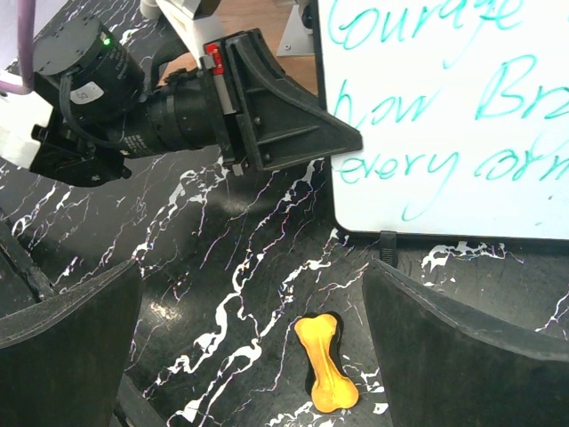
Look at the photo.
### For this image, determine the depth of the surface at [303, 210].
a. 16.9 centimeters
b. 39.6 centimeters
c. 25.9 centimeters
b

### Which is closer to where the photo was taken from, the surface at [97, 122] or the surface at [295, 358]?
a. the surface at [295, 358]
b. the surface at [97, 122]
b

### What distance is the surface at [33, 136] from the camera at?
a. 18.6 centimeters
b. 72.3 centimeters
c. 29.2 centimeters
d. 46.0 centimeters
c

### Looking at this photo, would you say the surface at [293, 180] is nearer to the camera than the surface at [4, 144]?
a. No
b. Yes
a

### Measure the surface at [33, 136] to the surface at [303, 210], straight line.
a. 11.4 centimeters
b. 25.0 centimeters
b

### Tell me the distance between the camera and the surface at [97, 150].
a. 67.9 centimeters
b. 31.4 centimeters
b

